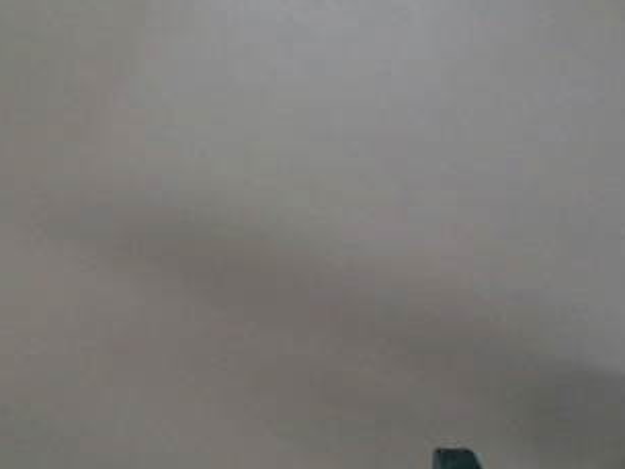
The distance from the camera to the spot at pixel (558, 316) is 57.9 centimeters.
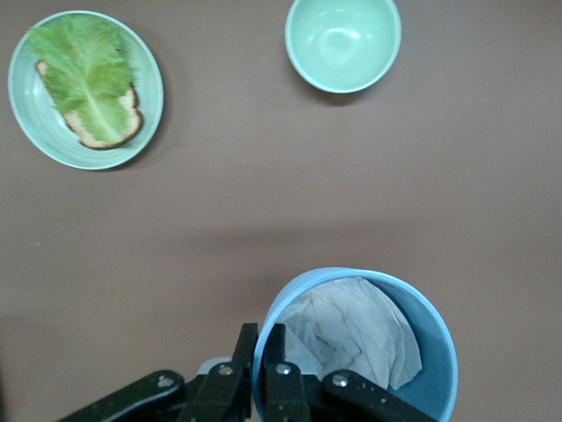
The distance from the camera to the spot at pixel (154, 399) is 10.1 centimeters.
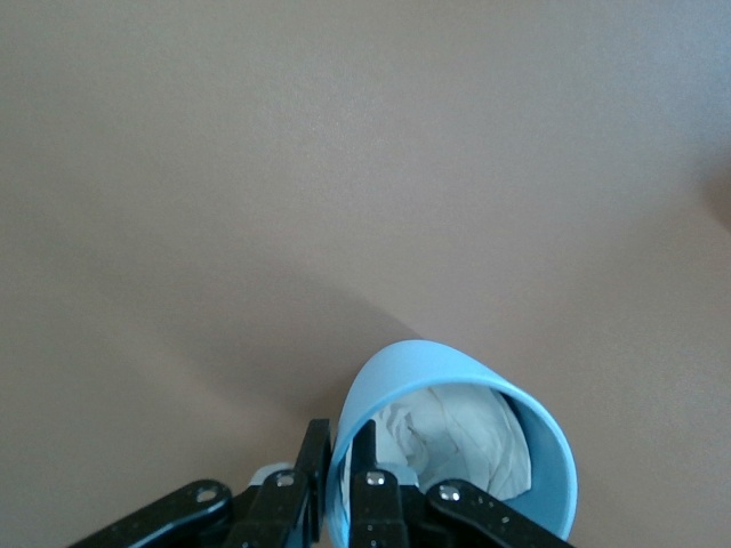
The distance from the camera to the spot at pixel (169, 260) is 23.9 centimeters.
